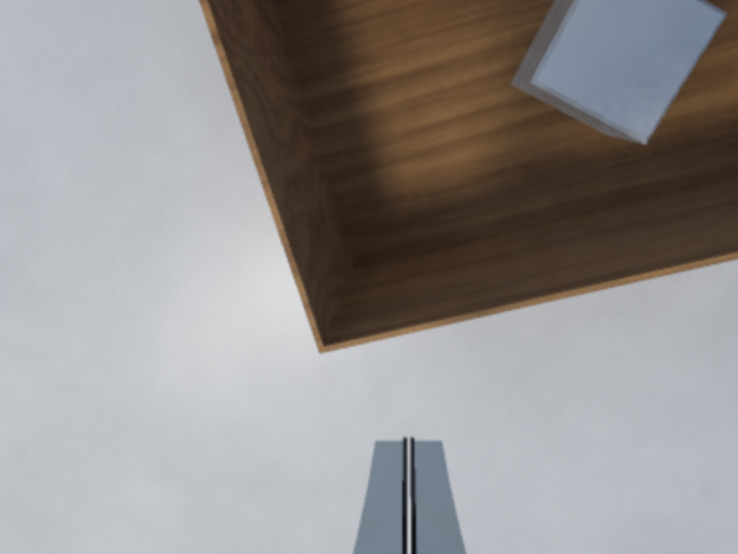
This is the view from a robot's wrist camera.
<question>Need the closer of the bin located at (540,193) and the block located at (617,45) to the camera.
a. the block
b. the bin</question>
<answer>a. the block</answer>
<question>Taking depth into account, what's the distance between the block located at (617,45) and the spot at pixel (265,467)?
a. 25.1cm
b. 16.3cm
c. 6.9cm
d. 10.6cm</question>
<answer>a. 25.1cm</answer>
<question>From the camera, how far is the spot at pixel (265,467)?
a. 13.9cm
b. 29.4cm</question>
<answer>b. 29.4cm</answer>
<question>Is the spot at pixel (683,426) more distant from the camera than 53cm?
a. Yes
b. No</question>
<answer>b. No</answer>
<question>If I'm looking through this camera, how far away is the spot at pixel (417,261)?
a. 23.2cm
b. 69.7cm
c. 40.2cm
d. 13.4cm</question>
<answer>a. 23.2cm</answer>
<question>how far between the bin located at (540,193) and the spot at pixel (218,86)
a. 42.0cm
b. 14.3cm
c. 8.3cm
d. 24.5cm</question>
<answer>b. 14.3cm</answer>
